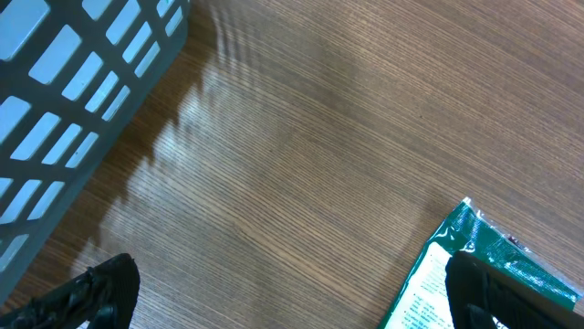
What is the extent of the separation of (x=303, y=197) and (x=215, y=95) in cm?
11.6

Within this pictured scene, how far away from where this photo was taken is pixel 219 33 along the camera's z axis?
0.878 ft

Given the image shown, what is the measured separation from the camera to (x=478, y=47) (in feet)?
0.956

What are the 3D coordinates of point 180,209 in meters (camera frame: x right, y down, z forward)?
(-0.091, 0.036, 0.238)

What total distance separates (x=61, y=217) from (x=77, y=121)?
106mm

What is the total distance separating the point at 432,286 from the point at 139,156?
0.261m

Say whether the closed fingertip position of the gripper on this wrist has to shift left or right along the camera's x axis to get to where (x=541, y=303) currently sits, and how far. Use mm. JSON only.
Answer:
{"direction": "right", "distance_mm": 57}

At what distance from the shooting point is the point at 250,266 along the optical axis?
9.30 inches

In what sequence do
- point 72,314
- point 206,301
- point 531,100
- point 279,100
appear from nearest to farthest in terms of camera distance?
1. point 72,314
2. point 206,301
3. point 279,100
4. point 531,100

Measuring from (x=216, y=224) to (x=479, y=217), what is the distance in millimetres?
220

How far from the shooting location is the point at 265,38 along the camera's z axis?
271 millimetres

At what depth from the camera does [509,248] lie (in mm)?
252

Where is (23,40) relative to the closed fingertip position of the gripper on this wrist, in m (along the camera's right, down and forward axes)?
(-0.103, -0.082, 0.018)

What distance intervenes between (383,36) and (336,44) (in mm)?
48

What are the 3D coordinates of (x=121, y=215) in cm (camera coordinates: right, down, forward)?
(-13.5, 3.9, 23.3)

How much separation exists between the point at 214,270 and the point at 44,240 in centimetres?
13.0

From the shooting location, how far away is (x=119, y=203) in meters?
0.234

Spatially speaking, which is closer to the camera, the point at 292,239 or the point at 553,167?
the point at 292,239

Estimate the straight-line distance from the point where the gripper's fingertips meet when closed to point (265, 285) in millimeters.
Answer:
154

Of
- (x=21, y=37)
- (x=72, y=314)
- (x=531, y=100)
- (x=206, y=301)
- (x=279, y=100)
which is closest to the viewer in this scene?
(x=72, y=314)

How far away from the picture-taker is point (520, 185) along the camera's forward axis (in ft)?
0.889

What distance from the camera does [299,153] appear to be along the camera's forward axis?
25.6 cm

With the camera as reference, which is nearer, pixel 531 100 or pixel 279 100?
pixel 279 100

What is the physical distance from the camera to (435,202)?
0.854 ft

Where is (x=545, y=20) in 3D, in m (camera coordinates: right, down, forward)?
(0.262, -0.150, 0.305)

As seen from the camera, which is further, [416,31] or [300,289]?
[416,31]

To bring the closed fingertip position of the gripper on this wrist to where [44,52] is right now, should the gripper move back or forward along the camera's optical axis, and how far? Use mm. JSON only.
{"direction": "forward", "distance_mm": 28}
